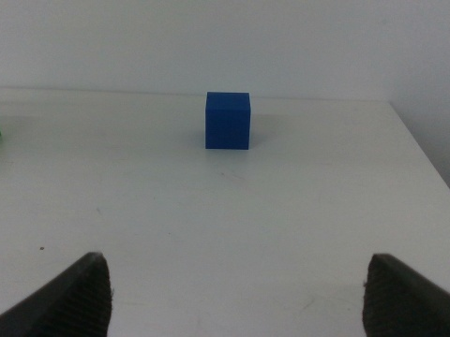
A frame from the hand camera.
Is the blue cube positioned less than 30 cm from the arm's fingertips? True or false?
False.

